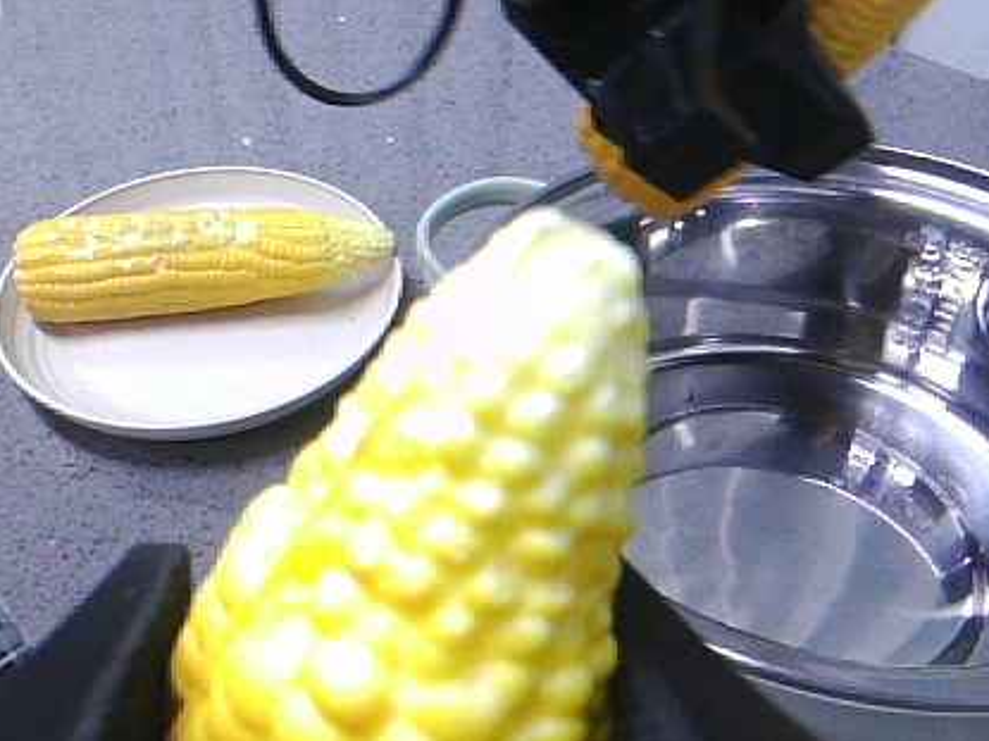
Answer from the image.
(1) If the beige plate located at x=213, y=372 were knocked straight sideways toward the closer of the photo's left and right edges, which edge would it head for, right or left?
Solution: Left.
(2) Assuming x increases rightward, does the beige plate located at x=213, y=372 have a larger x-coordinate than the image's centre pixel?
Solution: No.
